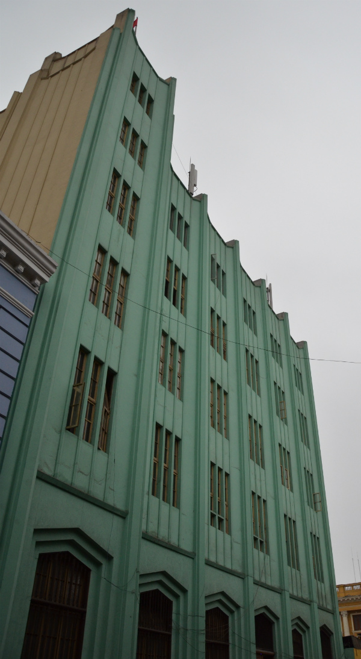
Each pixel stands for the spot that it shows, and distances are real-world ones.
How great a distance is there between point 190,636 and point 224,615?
322 cm

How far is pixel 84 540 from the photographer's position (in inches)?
497

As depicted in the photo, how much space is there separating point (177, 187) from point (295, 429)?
15.9 metres

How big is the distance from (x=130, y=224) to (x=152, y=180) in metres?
3.07

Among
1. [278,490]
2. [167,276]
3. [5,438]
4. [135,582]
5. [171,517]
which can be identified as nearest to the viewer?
[5,438]

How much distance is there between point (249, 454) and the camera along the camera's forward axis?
77.4ft

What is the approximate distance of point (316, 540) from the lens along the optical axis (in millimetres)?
28906

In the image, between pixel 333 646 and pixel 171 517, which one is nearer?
pixel 171 517

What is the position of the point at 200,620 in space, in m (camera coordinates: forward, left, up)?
(15.89, -0.61, -8.85)

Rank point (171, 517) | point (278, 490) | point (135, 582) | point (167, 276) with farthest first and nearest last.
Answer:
point (278, 490) → point (167, 276) → point (171, 517) → point (135, 582)

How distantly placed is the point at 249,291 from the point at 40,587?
70.4 feet

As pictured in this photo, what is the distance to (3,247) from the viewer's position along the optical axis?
12086 mm

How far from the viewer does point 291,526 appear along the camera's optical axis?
26.0 metres

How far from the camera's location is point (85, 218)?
631 inches

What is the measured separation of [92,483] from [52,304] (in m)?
4.77

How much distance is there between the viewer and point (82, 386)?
13547 millimetres

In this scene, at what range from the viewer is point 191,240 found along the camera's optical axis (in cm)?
2392

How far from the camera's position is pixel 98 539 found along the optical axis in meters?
13.0

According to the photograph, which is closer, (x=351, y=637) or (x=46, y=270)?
(x=46, y=270)

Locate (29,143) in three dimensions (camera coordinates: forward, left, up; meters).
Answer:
(19.44, 5.65, 6.95)

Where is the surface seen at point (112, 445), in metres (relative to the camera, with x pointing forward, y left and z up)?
(14.59, 1.89, -3.24)

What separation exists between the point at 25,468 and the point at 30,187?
991cm

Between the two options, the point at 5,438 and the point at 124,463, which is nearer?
the point at 5,438
